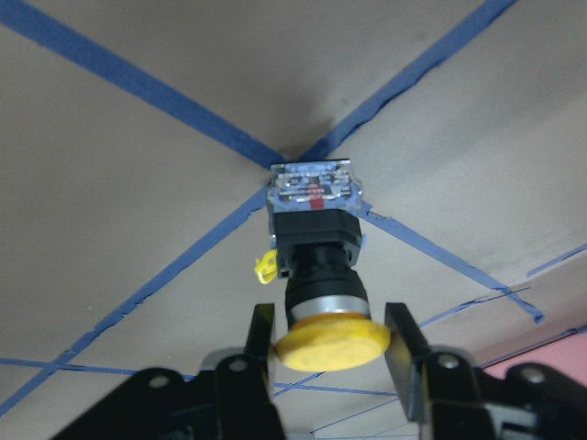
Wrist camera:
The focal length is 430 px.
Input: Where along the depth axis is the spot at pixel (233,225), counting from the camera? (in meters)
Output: about 0.215 meters
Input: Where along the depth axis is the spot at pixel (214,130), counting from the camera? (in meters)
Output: about 0.164 meters
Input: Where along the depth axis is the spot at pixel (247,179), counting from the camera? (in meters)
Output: about 0.190 meters
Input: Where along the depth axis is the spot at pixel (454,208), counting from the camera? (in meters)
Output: about 0.241 meters
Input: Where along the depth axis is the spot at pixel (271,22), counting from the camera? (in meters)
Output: about 0.134 meters
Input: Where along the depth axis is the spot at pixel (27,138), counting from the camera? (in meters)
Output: about 0.151 meters
